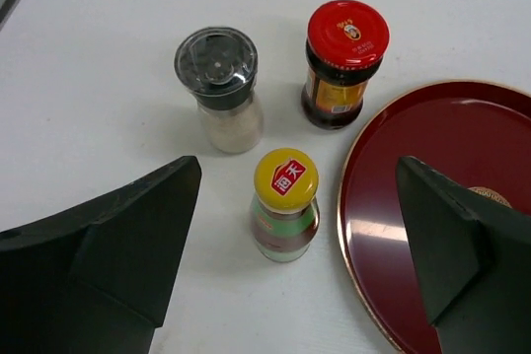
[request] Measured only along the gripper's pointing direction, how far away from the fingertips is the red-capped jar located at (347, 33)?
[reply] Still 0.167 metres.
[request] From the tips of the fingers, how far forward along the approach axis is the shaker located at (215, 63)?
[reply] 0.135 metres along the approach axis.
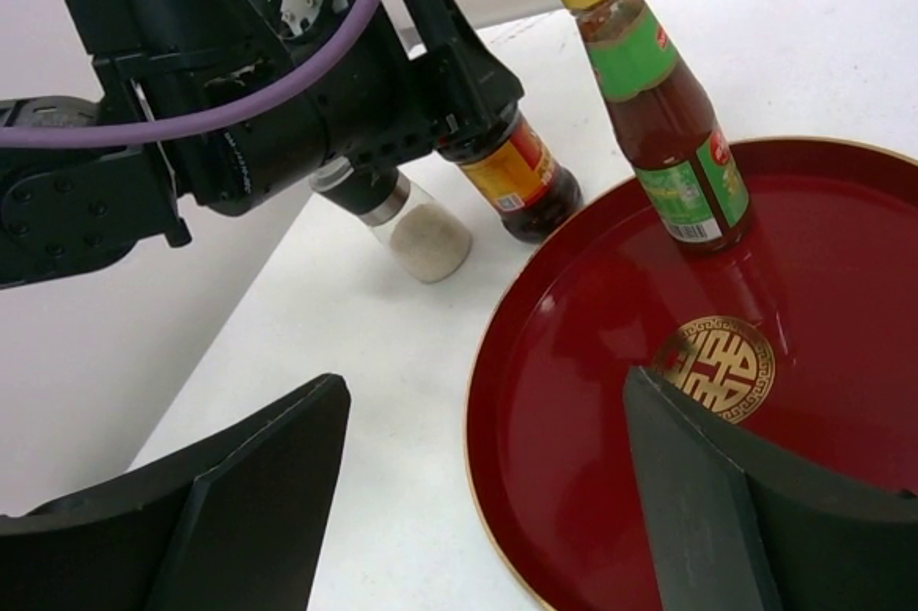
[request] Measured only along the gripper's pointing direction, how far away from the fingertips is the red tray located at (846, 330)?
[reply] Still 0.110 metres.
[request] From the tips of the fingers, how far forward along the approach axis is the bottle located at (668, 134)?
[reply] 0.185 metres along the approach axis.
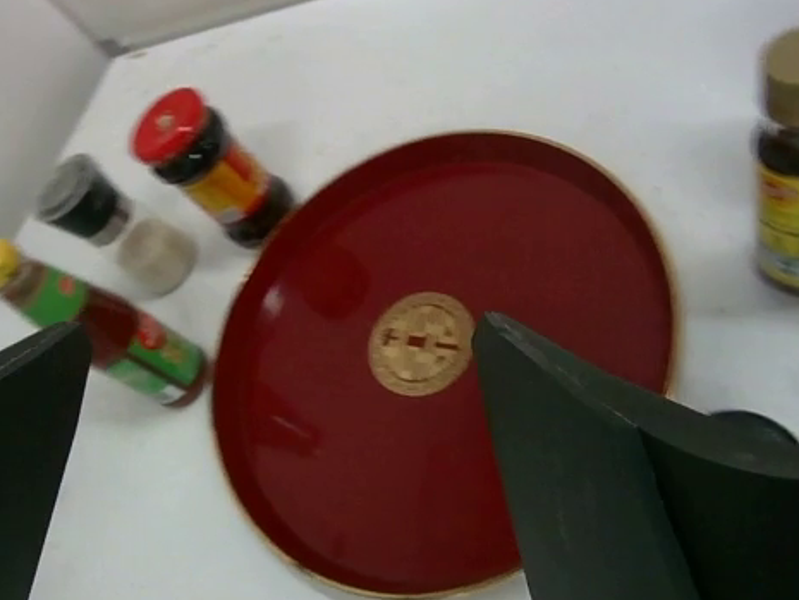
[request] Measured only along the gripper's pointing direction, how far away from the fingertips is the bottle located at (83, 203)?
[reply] Still 0.273 metres.
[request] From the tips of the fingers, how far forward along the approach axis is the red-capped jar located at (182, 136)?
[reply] 0.277 metres along the approach axis.
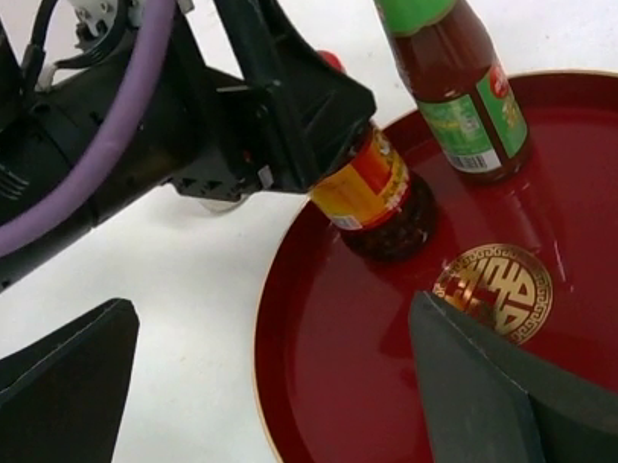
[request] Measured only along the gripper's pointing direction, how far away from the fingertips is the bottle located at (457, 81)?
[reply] Still 0.184 metres.
